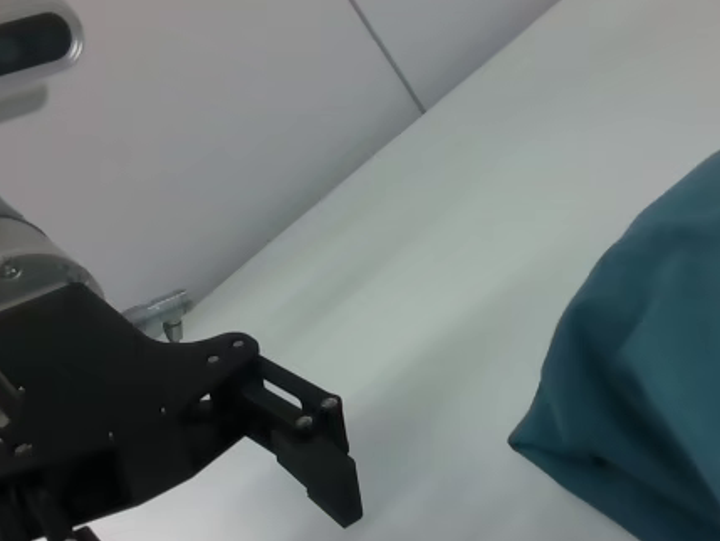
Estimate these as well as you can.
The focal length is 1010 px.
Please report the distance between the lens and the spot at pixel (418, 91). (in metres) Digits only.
0.854
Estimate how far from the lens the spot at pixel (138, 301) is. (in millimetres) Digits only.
814
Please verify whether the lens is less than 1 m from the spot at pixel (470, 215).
yep
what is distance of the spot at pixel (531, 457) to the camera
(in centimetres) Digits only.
37.7
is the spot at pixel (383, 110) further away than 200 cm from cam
nope
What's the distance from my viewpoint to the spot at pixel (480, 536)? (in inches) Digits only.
14.3
